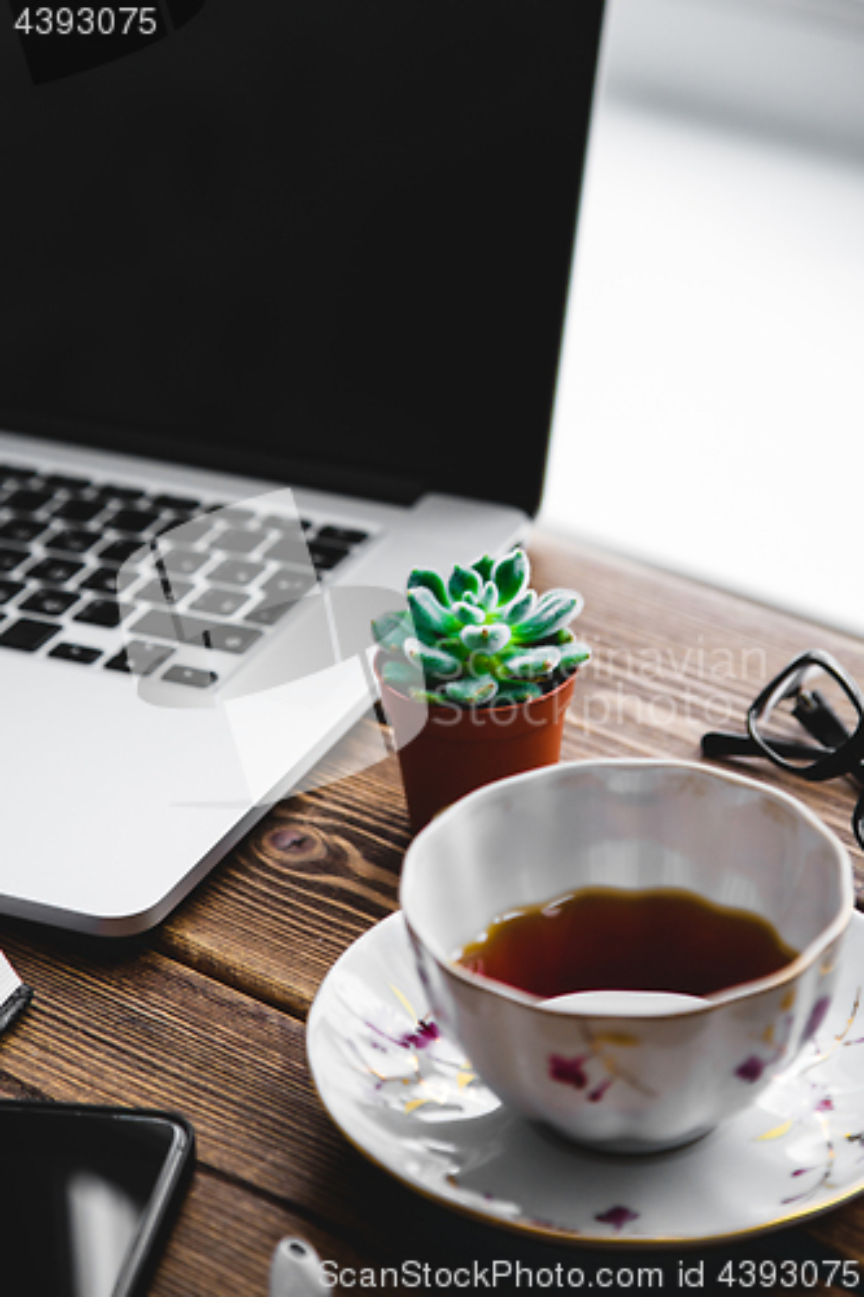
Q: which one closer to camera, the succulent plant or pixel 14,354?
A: succulent plant
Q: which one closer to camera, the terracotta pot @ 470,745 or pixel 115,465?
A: terracotta pot @ 470,745
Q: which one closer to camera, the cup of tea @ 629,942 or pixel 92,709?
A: cup of tea @ 629,942
